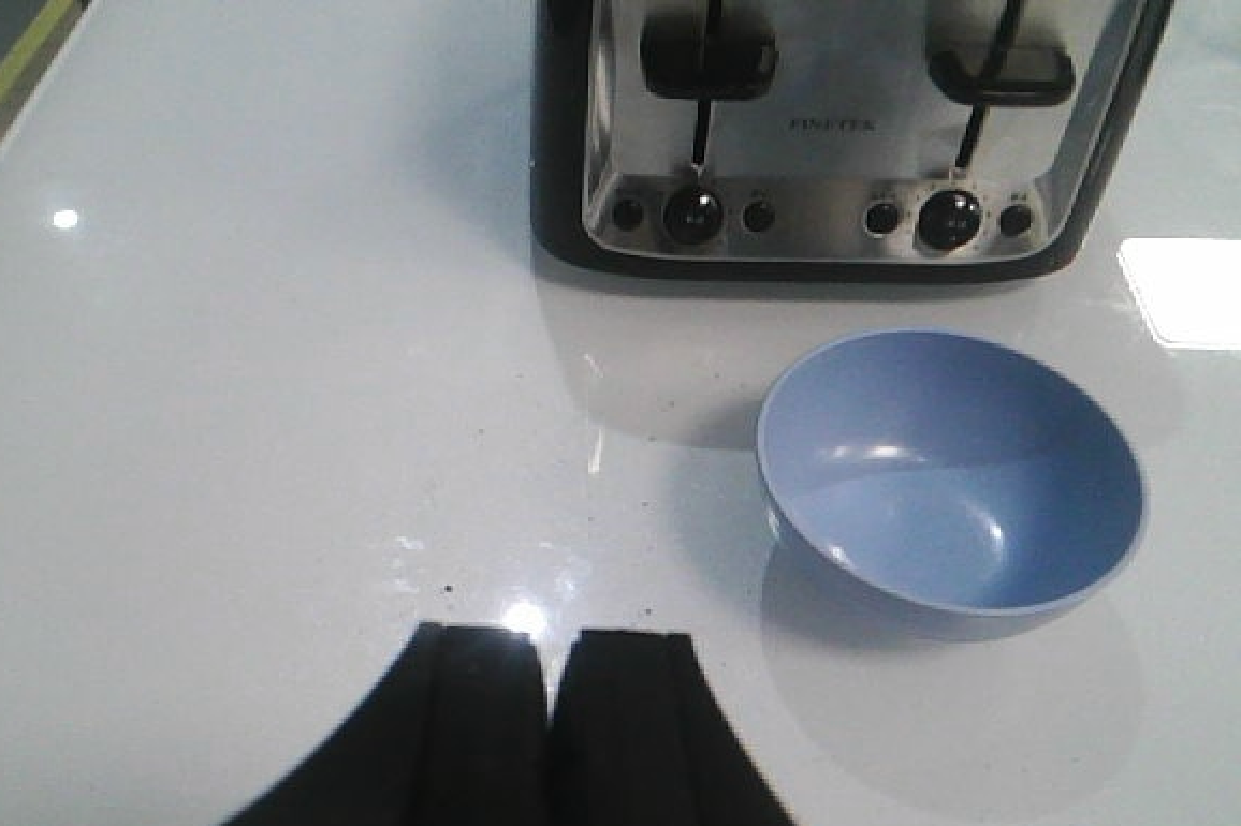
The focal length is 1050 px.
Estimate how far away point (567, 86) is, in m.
0.44
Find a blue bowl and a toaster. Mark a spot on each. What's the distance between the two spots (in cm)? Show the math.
Blue bowl: pixel (947, 481), depth ≈ 43.2 cm
Toaster: pixel (928, 140), depth ≈ 45.0 cm
Difference across the image ≈ 14.5 cm
Depth difference = 45.0 - 43.2 = 1.8 cm
Straight-line distance = sqrt(difference across the image^2 + depth difference^2) = sqrt(14.5^2 + 1.8^2) = 14.6 cm
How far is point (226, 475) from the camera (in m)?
0.45
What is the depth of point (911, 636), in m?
0.39
